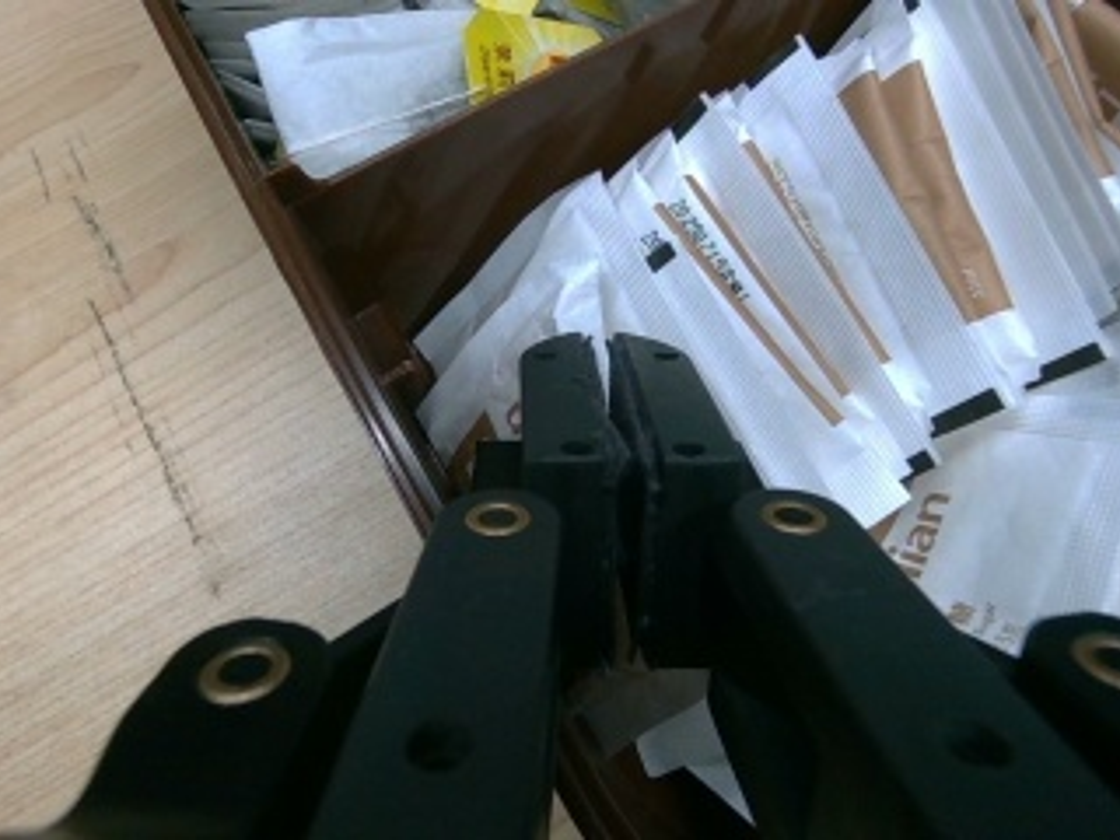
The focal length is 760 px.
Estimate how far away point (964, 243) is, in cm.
10.6
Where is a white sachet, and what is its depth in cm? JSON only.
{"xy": [362, 75], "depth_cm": 12.5}
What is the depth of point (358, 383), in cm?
7.8
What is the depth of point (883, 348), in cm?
10.6
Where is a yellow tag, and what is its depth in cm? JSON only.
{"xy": [516, 43], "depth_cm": 13.2}
